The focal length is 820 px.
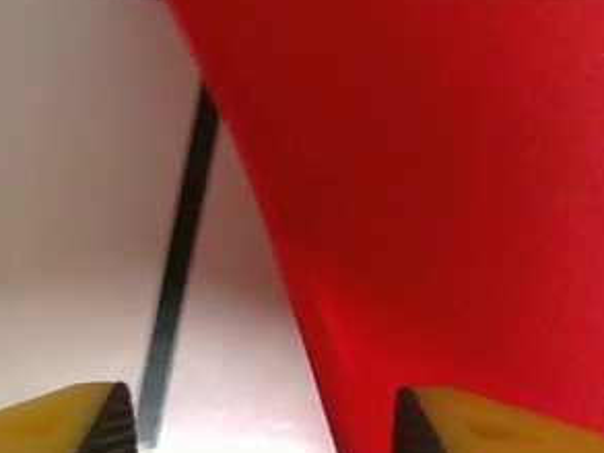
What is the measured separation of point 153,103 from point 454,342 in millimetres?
55

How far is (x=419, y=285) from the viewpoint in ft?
0.391

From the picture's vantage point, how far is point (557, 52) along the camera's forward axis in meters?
0.113

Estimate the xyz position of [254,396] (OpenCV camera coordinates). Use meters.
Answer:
(-0.007, 0.025, 0.126)

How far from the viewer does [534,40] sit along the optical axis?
0.112 meters

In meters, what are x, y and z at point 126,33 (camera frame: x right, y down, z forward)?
(-0.024, -0.026, 0.107)

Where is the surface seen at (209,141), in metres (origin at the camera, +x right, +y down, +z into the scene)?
(-0.013, -0.012, 0.114)

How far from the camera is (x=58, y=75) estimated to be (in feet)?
0.349

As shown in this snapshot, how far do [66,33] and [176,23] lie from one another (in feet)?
0.048

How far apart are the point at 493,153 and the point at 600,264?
2.5cm

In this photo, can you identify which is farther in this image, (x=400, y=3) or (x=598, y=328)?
(x=598, y=328)

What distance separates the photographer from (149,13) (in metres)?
0.108

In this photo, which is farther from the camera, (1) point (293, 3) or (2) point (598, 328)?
(2) point (598, 328)

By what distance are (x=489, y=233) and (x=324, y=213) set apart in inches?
0.98

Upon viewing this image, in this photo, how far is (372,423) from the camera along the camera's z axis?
127 mm

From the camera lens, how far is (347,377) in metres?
0.123

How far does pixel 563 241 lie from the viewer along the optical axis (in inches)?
4.82

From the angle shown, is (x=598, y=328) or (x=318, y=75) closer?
(x=318, y=75)

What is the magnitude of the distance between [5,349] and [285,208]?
44 millimetres

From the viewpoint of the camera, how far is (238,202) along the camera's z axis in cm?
11.8
